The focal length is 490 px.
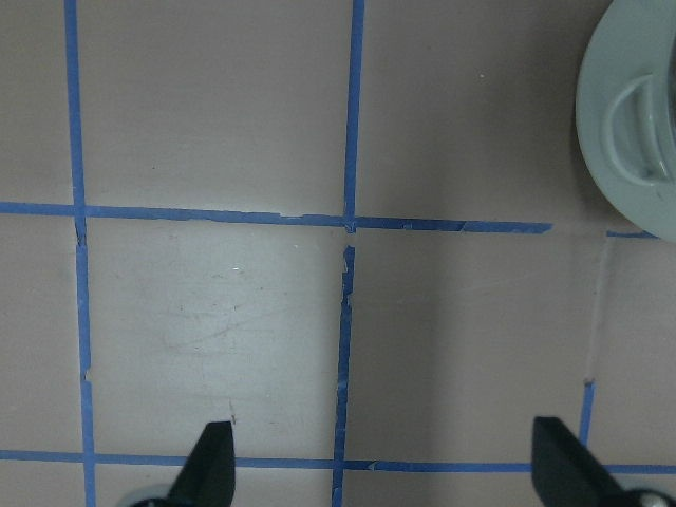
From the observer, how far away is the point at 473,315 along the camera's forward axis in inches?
18.10

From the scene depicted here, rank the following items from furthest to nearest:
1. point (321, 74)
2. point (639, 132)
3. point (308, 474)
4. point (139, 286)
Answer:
point (308, 474)
point (139, 286)
point (321, 74)
point (639, 132)

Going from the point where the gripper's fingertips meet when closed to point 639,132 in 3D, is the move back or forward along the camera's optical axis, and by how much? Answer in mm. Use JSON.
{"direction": "forward", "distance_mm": 160}

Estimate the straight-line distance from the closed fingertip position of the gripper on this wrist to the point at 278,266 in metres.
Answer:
0.299

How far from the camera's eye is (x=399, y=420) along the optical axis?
476 millimetres

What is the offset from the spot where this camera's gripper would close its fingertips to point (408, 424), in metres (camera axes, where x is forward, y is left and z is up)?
(0.316, -0.053, -0.107)

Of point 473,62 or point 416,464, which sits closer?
point 473,62

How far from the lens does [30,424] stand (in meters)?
0.467

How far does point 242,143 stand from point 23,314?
256 mm

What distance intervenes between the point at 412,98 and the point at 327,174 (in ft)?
0.322

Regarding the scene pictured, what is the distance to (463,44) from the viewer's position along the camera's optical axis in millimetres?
418

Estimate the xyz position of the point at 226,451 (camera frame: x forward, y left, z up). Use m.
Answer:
(0.138, 0.032, -0.055)

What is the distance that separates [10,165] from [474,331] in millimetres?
443

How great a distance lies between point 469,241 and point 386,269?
0.264 ft

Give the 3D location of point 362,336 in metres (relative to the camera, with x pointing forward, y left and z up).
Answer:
(0.460, -0.021, -0.076)

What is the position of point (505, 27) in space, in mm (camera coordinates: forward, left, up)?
(417, -140, 194)

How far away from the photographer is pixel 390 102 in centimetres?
42.5

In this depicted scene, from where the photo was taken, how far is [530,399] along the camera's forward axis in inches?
18.71

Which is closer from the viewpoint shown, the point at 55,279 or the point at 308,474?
the point at 55,279

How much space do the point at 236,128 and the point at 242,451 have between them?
1.003 ft

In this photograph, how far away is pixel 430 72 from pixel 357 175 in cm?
10.8

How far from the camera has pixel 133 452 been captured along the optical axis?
474 mm

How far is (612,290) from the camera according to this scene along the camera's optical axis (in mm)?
459

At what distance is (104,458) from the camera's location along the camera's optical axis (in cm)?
47.5

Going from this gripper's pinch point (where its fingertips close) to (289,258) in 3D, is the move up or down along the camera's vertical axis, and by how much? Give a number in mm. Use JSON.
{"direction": "up", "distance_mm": 55}

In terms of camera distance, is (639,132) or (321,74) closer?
(639,132)

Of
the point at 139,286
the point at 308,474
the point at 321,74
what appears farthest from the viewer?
the point at 308,474
